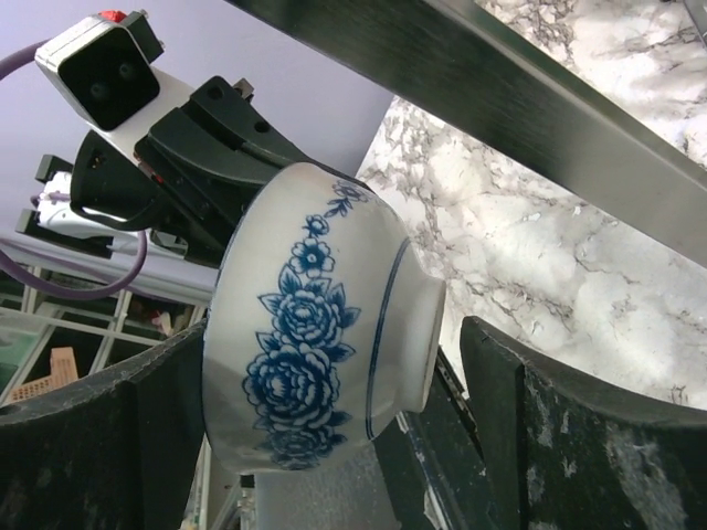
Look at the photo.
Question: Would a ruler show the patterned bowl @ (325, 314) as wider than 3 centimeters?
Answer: Yes.

